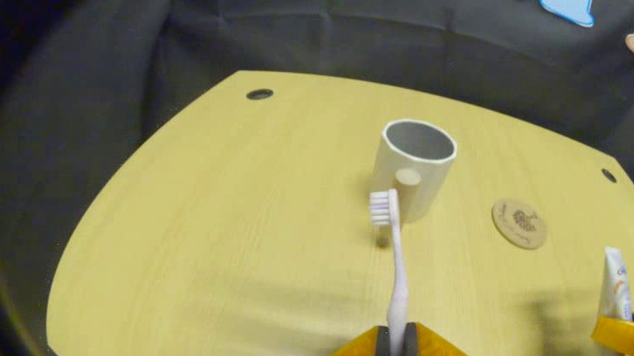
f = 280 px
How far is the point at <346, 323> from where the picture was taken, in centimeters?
20.7 centimetres
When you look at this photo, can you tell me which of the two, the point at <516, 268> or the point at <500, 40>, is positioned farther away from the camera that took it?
the point at <500, 40>
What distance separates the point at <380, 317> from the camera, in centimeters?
20.8 centimetres
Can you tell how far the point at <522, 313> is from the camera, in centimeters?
19.1 centimetres
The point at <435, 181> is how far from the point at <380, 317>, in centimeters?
15.8 centimetres
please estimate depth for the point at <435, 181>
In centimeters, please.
25.3 centimetres
